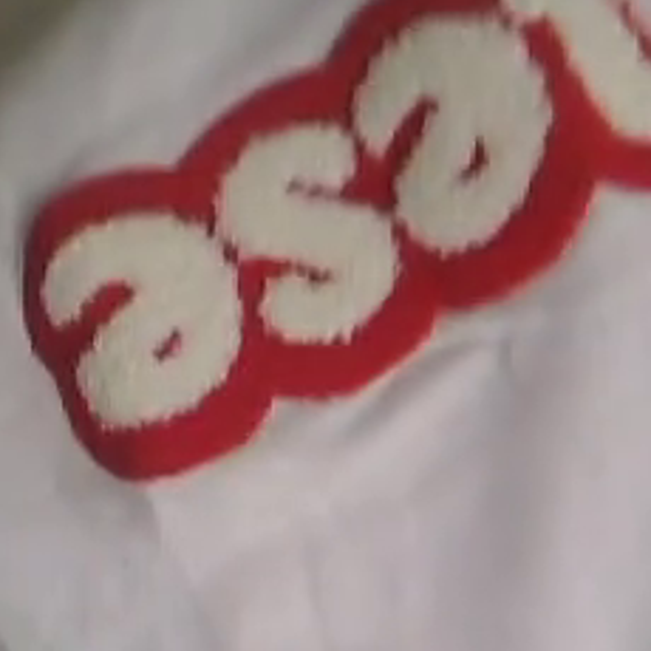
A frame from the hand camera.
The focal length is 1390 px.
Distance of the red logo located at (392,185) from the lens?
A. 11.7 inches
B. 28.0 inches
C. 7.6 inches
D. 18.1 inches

A. 11.7 inches

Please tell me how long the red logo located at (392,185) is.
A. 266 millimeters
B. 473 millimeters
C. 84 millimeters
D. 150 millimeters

D. 150 millimeters

